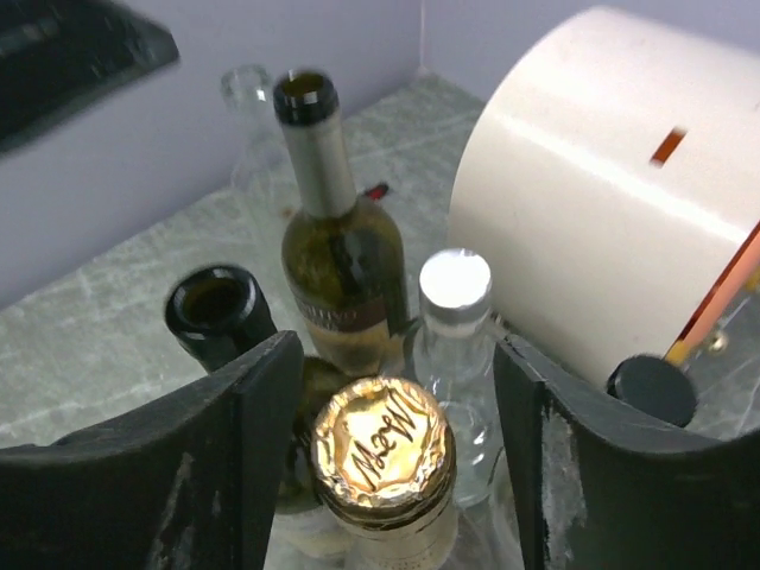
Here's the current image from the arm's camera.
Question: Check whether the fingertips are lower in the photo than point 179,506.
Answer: no

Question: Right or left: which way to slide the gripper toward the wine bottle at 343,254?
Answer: left

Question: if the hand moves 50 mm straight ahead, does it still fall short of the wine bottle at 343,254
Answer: yes

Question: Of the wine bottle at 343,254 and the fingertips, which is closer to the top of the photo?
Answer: the wine bottle at 343,254

